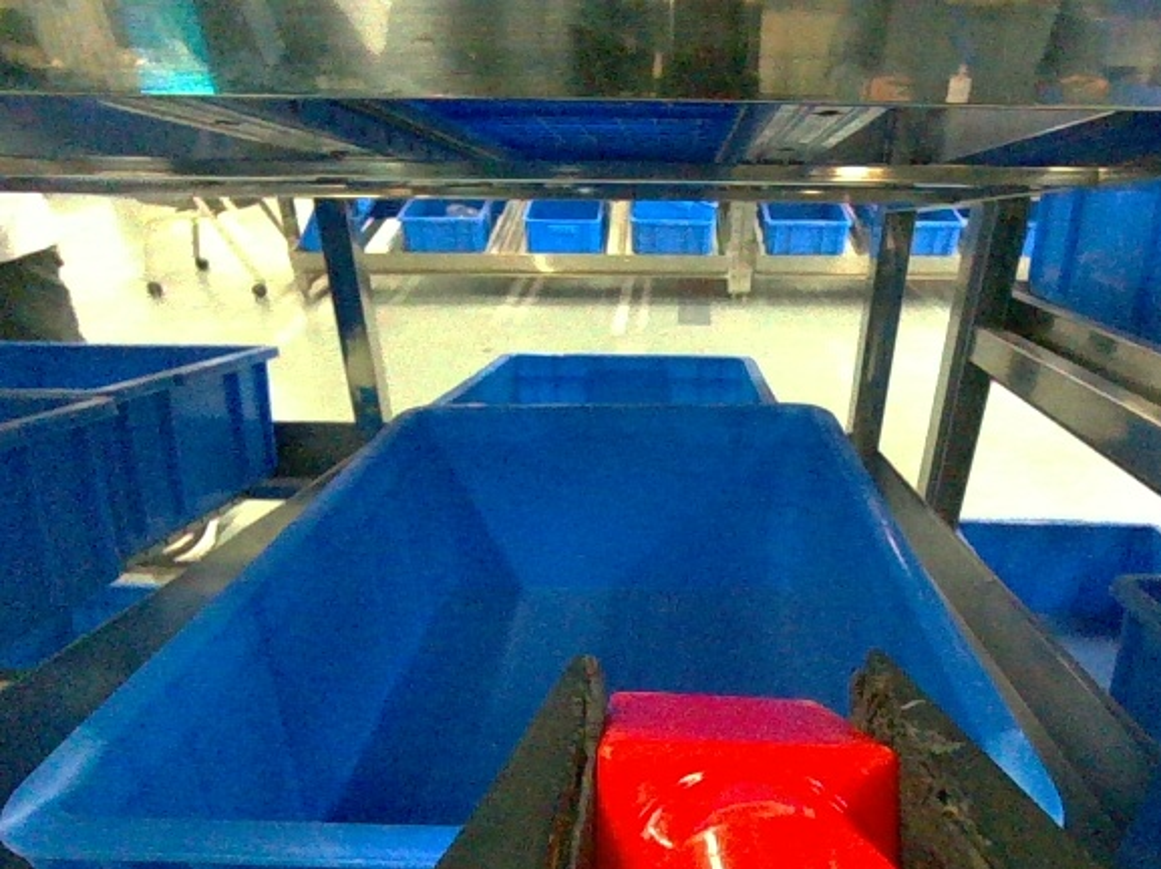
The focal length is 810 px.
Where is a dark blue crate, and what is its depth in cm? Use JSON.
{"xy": [604, 584], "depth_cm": 68.9}
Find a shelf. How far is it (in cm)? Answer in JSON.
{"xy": [966, 363], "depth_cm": 97.0}
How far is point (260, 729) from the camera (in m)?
0.372
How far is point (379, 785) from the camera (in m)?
0.473
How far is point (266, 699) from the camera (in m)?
0.377
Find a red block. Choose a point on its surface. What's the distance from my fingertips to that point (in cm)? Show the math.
Where the fingertips would meet: at (727, 686), depth ≈ 10.1 cm
Red block: at (745, 835), depth ≈ 7.0 cm
Ahead = object depth - fingertip depth = 7.0 - 10.1 = -3.1 cm
Right of the fingertips ≈ -0.1 cm
Down from the fingertips ≈ 0.6 cm
Total distance = √(ahead² + right² + down²) = √((-3.1)² + (-0.1)² + 0.6²) = 3.2 cm
